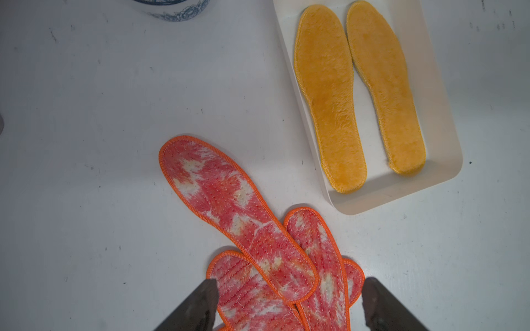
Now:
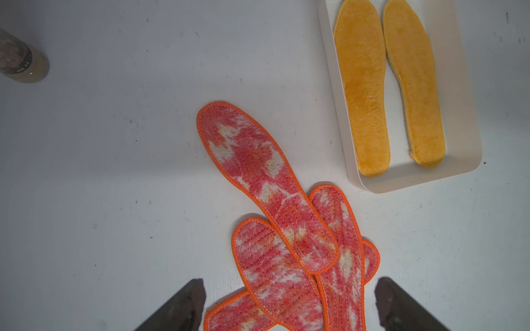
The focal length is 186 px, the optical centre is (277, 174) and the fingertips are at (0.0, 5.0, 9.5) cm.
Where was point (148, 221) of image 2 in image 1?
[119, 267]
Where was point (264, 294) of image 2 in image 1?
[244, 328]
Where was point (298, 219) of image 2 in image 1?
[273, 248]
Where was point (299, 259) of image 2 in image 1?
[276, 290]
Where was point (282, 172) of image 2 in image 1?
[252, 201]
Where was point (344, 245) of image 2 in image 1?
[325, 269]
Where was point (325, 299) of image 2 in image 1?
[309, 327]
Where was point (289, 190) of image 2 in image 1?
[261, 219]
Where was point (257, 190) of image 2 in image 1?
[228, 223]
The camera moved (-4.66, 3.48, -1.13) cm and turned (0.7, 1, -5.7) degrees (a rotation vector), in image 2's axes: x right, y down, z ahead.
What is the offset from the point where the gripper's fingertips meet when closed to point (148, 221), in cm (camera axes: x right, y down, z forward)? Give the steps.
Match in image 1: (119, 267)
Lens distortion: small
Corrected for the turn = (119, 267) rotated by (-0.7, -1, 5.7) degrees = (104, 255)
Shift in x = 104 - 148 = -44 px
Pixels from centre = 104 - 277 = -173 px
Depth = (focal length · move right - pixels from centre · move ahead) / shift = (186 · (-4.66) - (-173) · (-1.13)) / (-44) = (-866.76 - 195.49) / (-44) = -1062.25 / (-44) = 24.1 cm
Right of the camera ≈ -16.9 cm
Down from the camera ≈ 5.8 cm
From the fingertips = (right, down, depth) - fingertips = (-16.9, 5.8, 24.1) - (0.0, 5.0, 9.5) = (-16.9, 0.8, 14.6) cm
Is that point where the fingertips would close? no
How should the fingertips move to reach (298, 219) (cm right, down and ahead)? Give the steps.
Match in image 1: (273, 248)
Lens distortion: small
Corrected for the turn = (273, 248) rotated by (-0.7, -1, 5.7) degrees = (262, 250)
Shift in x = 262 - 298 = -36 px
Pixels from centre = 262 - 277 = -15 px
Depth = (focal length · move right - pixels from centre · move ahead) / shift = (186 · (-4.66) - (-15) · (-1.13)) / (-36) = (-866.76 - 16.95) / (-36) = -883.71 / (-36) = 24.5 cm
Right of the camera ≈ 2.8 cm
Down from the camera ≈ 5.6 cm
From the fingertips = (right, down, depth) - fingertips = (2.8, 5.6, 24.5) - (0.0, 5.0, 9.5) = (2.8, 0.6, 15.0) cm
Is that point where the fingertips would close? no
